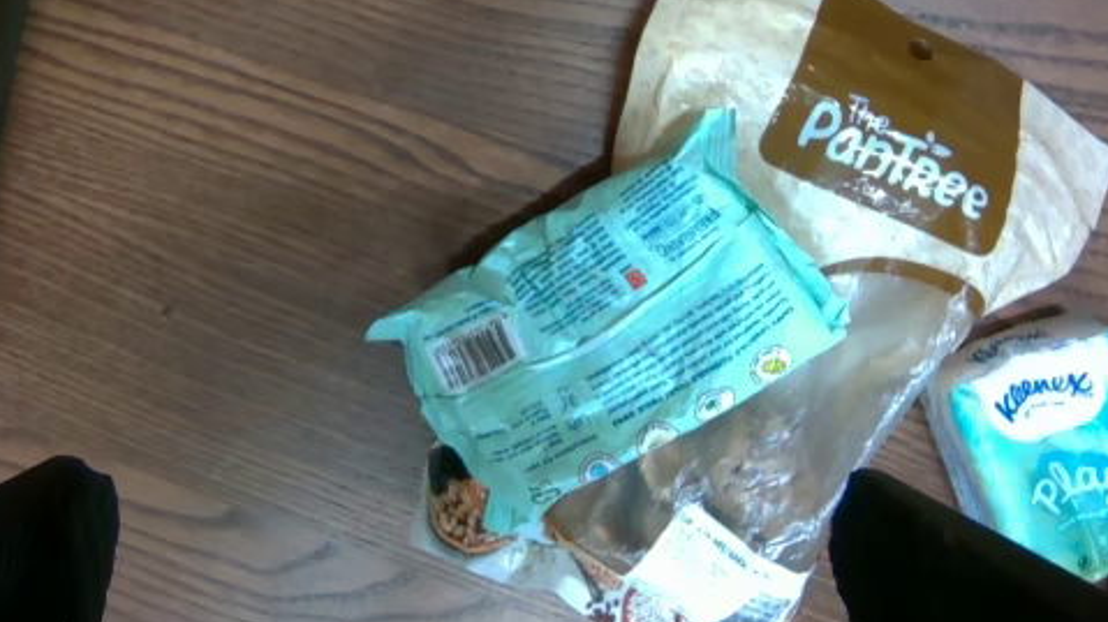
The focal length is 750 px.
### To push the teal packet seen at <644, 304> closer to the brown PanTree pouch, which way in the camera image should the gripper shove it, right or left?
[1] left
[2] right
[2]

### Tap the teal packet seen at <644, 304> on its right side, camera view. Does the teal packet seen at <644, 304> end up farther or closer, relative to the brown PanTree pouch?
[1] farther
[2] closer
[1]

